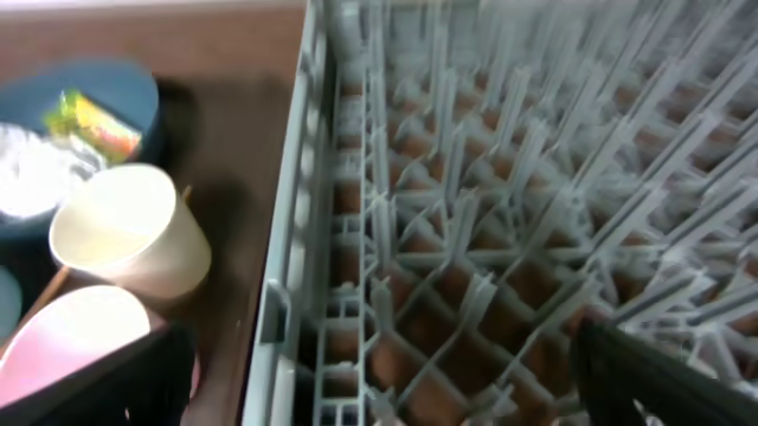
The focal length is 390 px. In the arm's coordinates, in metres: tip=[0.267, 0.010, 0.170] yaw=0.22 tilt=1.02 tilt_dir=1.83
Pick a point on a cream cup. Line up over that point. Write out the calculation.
Cream cup: at (126, 231)
Going straight down, the gripper lands at: (396, 422)
Gap right in the picture ≈ -0.163 m
Gap up in the picture ≈ 0.098 m
Picture right, in the arm's axes = (cos(yaw), sin(yaw)) = (cos(0.22), sin(0.22)) = (0.976, 0.218)
Picture up, in the arm's axes = (-sin(yaw), cos(yaw)) = (-0.218, 0.976)
Move = gap right * picture right + gap up * picture up = -0.163 * (0.976, 0.218) + 0.098 * (-0.218, 0.976) = (-0.180, 0.060) m
Goal = tip + move = (0.267, 0.010) + (-0.180, 0.060) = (0.087, 0.070) m
Distance to move = sqrt((-0.180)^2 + 0.060^2) = 0.190 m
Lined up before the move (within 0.02 m)? 0.190 >= 0.02, so no
